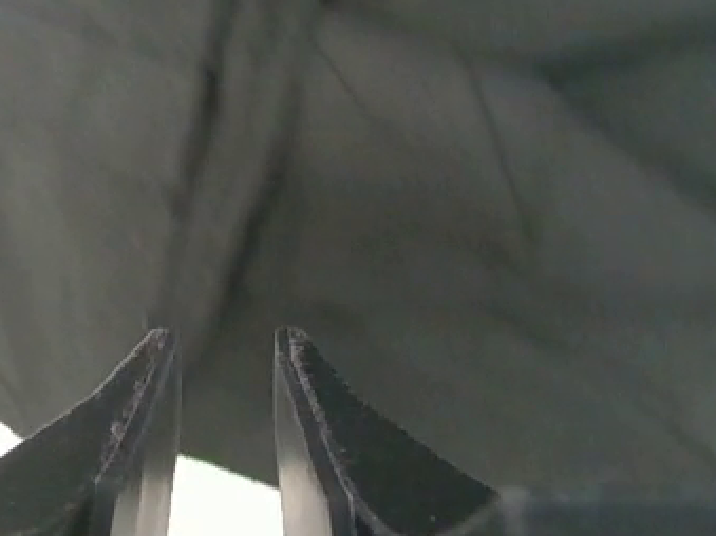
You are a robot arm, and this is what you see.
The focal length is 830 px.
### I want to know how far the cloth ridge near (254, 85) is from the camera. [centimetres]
Approximately 21.0 cm

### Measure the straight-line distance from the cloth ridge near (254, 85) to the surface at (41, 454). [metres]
Approximately 0.142 m

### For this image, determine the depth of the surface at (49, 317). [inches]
Approximately 10.2 in

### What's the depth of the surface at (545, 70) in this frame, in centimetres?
Approximately 19.7 cm

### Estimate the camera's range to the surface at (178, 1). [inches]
Approximately 8.1 in

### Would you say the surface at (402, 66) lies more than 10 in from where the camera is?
No

